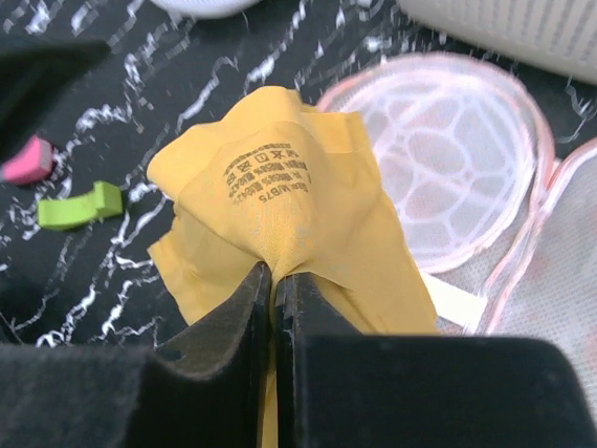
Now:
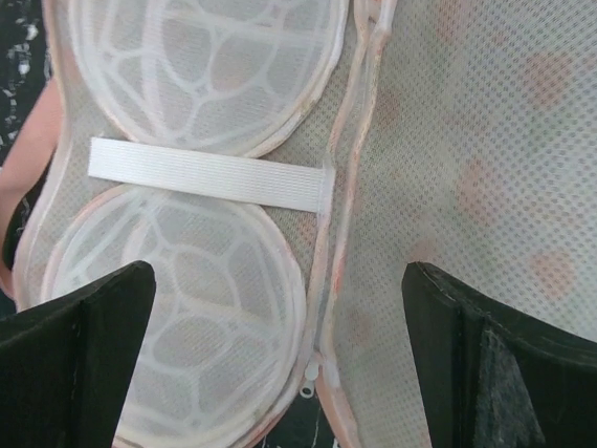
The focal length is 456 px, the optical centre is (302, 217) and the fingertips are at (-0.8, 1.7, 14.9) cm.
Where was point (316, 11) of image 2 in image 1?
[502, 186]
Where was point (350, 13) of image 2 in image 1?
[527, 195]
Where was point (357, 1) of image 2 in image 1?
[535, 189]
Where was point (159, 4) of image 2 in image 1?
[384, 146]
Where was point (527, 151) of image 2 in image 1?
out of view
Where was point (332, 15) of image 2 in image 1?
[514, 192]
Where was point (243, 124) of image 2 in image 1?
[424, 246]
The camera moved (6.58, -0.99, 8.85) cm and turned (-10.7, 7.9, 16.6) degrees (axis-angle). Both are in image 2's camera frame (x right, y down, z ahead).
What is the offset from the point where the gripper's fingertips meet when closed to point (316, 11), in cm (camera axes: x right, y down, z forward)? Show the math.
Match in image 1: (502, 186)
Lens distortion: small
Without the rotation = (502, 186) rotated by (10.7, -7.9, -16.6) degrees = (409, 56)
Parallax in x = 409 - 316 = 93 px
Pixels from centre = 409 - 302 = 107 px
Depth = (focal length * move right - pixels from centre * move ahead) / parallax = (456 * 6.58 - 107 * 8.85) / 93 = (3000.48 - 946.95) / 93 = 2053.53 / 93 = 22.1 cm
Right of the camera = (x - centre x) * depth / focal length = (316 - 302) * 22.1 / 456 = 0.7 cm
Down from the camera = (y - centre y) * depth / focal length = (11 - 217) * 22.1 / 456 = -10.0 cm
Offset = (right, down, depth) - fingertips = (0.7, -10.0, 22.1) - (-0.8, 1.7, 14.9) = (1.5, -11.7, 7.2) cm
If I closed now, would that point be between the fingertips? no
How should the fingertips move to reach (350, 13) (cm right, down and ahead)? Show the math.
Match in image 1: (527, 195)
Lens distortion: small
Without the rotation = (527, 195) rotated by (10.7, -7.9, -16.6) degrees = (434, 58)
Parallax in x = 434 - 350 = 84 px
Pixels from centre = 434 - 302 = 132 px
Depth = (focal length * move right - pixels from centre * move ahead) / parallax = (456 * 6.58 - 132 * 8.85) / 84 = (3000.48 - 1168.2) / 84 = 1832.28 / 84 = 21.8 cm
Right of the camera = (x - centre x) * depth / focal length = (350 - 302) * 21.8 / 456 = 2.3 cm
Down from the camera = (y - centre y) * depth / focal length = (13 - 217) * 21.8 / 456 = -9.8 cm
Offset = (right, down, depth) - fingertips = (2.3, -9.8, 21.8) - (-0.8, 1.7, 14.9) = (3.1, -11.5, 6.9) cm
If I closed now, would that point be between the fingertips? no
